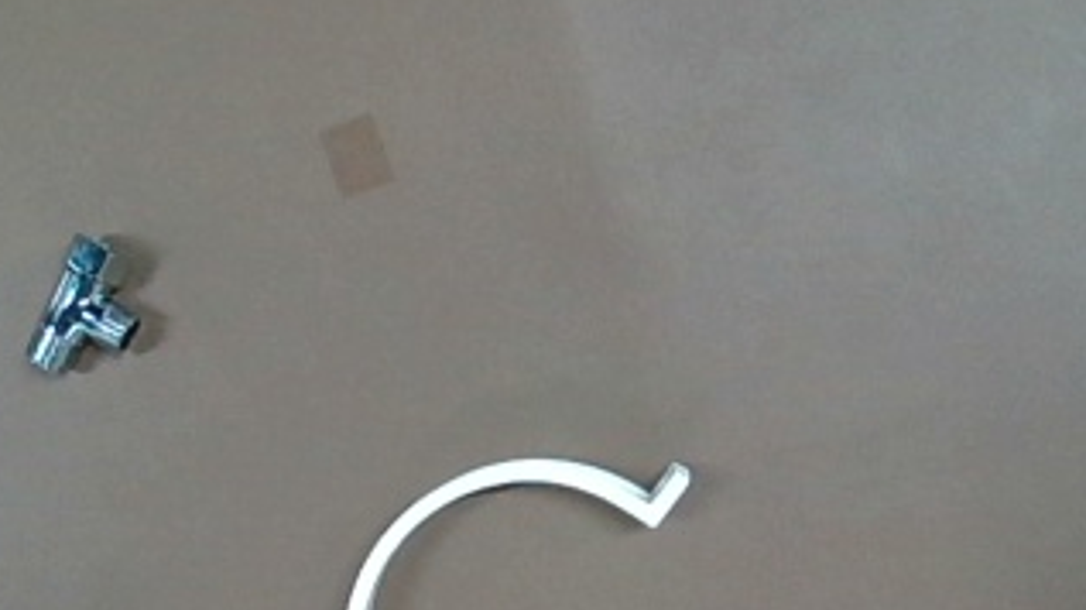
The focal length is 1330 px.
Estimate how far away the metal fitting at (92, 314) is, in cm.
55.3
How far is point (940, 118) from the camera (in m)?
0.552
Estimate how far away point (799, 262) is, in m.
0.558
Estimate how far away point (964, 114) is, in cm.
55.2
